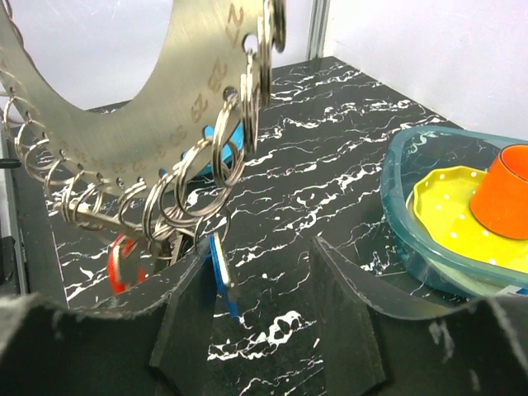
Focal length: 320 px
(1) Guess how far the orange cup is from the lens. Give it in cm. Round it. Say it as you would aloud.
Solution: Thirty-eight centimetres.
(2) What's the horizontal offset of the orange cup from the tool tip in this view? Give it in cm. Round it. Say it as you would aloud.
Solution: Right twenty-eight centimetres.
(3) Tell me whether the yellow plate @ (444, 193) sits left of the fingers.
Solution: No.
